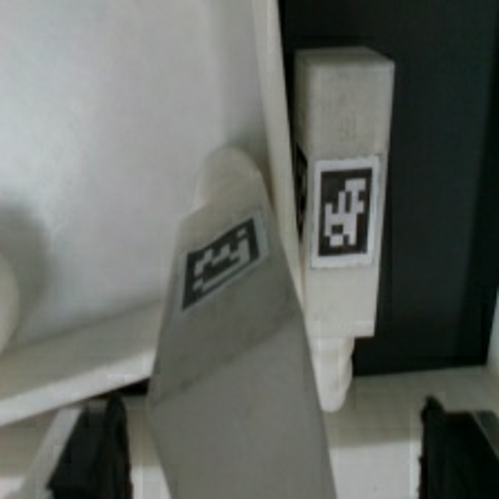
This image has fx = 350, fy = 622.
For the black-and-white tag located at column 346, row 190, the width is 2.4 centimetres.
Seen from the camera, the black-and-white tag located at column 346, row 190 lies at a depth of 13.4 centimetres.
